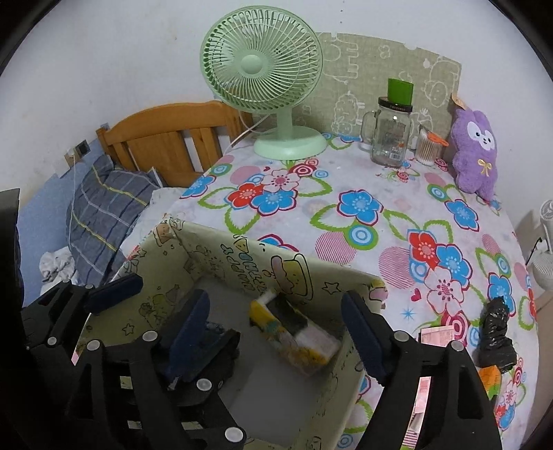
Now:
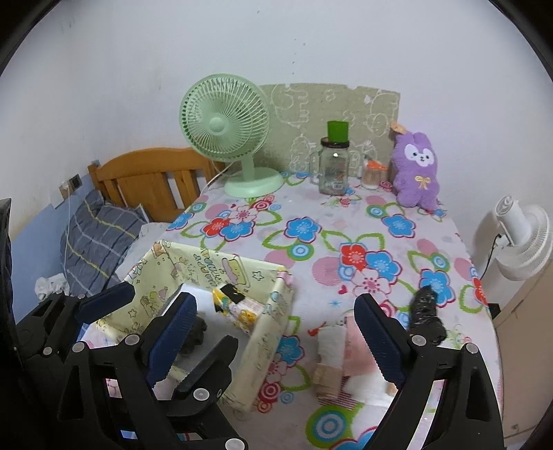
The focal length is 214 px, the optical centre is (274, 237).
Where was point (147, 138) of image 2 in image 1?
[161, 94]
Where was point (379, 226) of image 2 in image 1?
[444, 212]
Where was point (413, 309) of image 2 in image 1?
[486, 324]
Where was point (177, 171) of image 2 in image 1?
[195, 129]
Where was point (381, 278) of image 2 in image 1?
[454, 281]
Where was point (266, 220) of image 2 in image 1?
[312, 190]
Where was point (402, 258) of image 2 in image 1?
[471, 255]
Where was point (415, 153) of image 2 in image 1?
[478, 133]
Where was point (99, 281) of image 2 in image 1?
[105, 255]
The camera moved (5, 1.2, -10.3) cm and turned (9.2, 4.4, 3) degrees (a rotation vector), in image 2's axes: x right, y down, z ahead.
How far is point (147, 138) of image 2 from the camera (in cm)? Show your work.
Same point in image 1: (161, 94)
Lens distortion: too large to triangulate
Depth ~ 69.6 cm
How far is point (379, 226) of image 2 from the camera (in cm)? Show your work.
Same point in image 1: (444, 212)
Lens distortion: too large to triangulate
Depth ~ 41.1 cm
